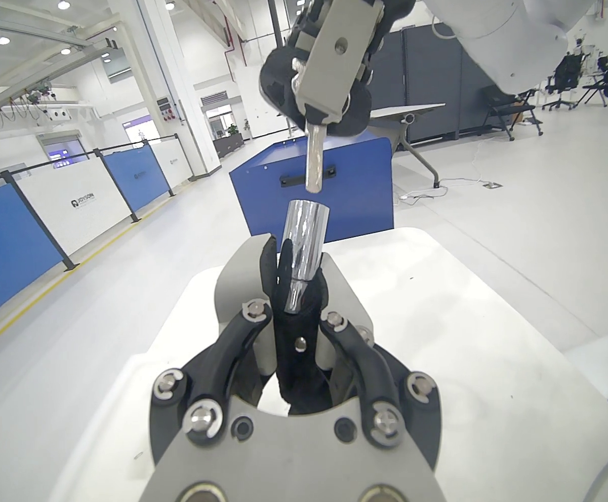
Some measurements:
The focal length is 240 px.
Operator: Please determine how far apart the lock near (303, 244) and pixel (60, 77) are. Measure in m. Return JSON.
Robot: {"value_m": 8.34}
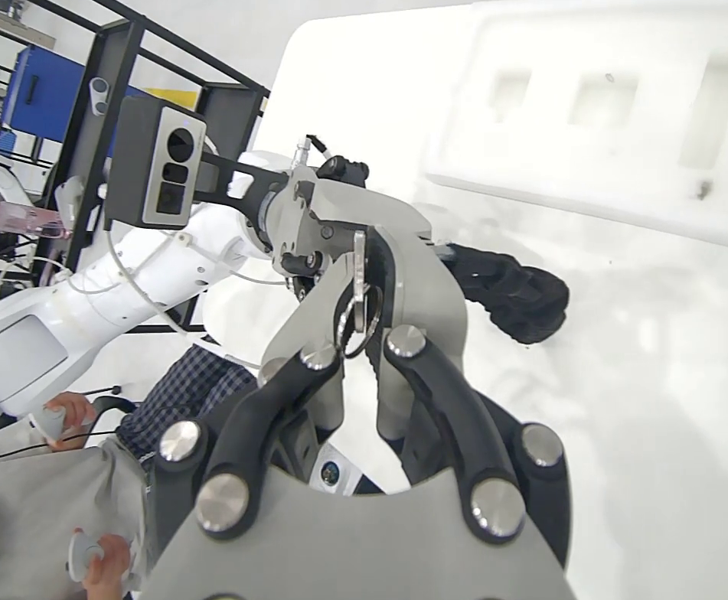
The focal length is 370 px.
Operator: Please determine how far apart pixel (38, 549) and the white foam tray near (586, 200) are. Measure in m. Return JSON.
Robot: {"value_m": 0.97}
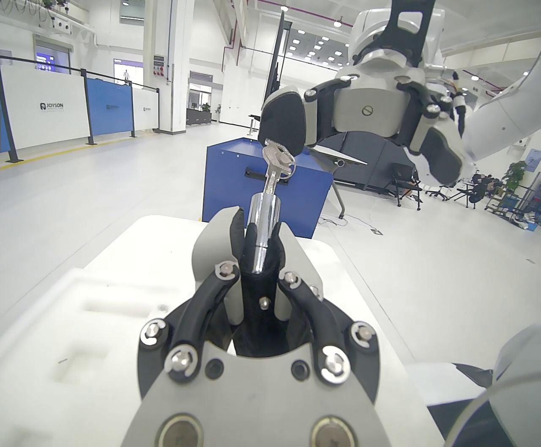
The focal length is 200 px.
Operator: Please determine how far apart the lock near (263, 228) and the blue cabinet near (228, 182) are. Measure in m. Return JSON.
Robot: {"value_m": 0.58}
